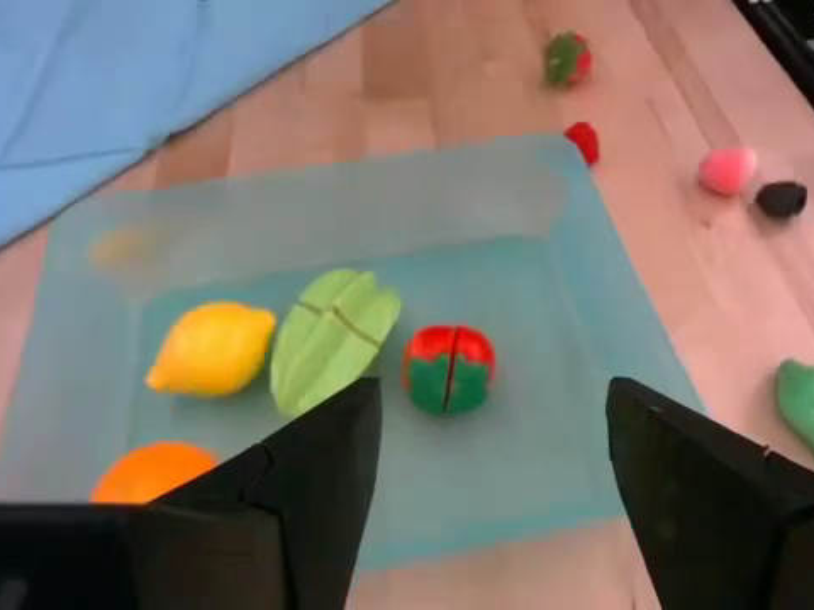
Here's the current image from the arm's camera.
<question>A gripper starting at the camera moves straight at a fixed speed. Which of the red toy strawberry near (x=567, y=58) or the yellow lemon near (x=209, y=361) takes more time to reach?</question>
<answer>the red toy strawberry</answer>
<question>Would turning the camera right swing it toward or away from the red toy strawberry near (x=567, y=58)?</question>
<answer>toward</answer>
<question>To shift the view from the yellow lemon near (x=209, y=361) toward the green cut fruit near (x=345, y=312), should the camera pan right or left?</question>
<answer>right</answer>
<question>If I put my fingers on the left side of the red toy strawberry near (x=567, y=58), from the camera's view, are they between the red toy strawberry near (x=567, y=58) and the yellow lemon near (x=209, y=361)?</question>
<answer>yes</answer>
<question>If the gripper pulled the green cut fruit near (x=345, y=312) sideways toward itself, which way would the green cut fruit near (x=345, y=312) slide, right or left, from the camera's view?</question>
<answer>right</answer>
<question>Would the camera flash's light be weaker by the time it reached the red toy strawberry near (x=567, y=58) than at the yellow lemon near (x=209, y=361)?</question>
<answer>yes</answer>
